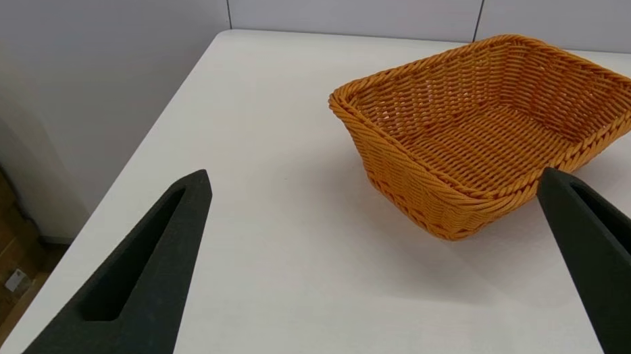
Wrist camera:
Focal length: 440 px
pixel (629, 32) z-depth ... 616 mm
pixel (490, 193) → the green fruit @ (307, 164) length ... no green fruit in this image
